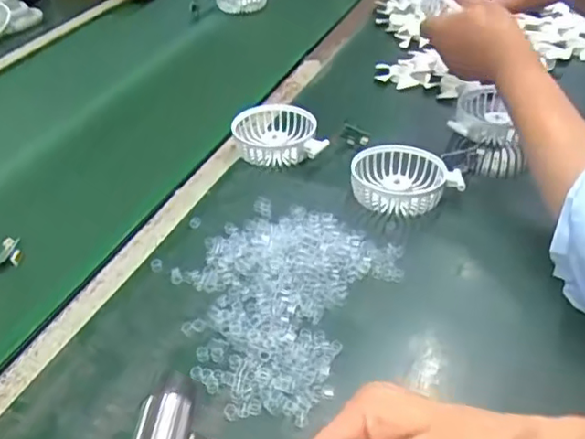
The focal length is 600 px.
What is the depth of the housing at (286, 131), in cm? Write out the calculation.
Endpoints: (234, 139), (328, 139)
True size ~ 10.2 cm
Apparent size = 328 - 234 = 94 px
Depth = focal length * true size / apparent size = 600 * 10.2 / 94 = 65.1 cm
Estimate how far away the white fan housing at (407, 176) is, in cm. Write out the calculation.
Endpoints: (350, 182), (465, 182)
True size ~ 11.0 cm
Apparent size = 465 - 350 = 115 px
Depth = focal length * true size / apparent size = 600 * 11.0 / 115 = 57.4 cm
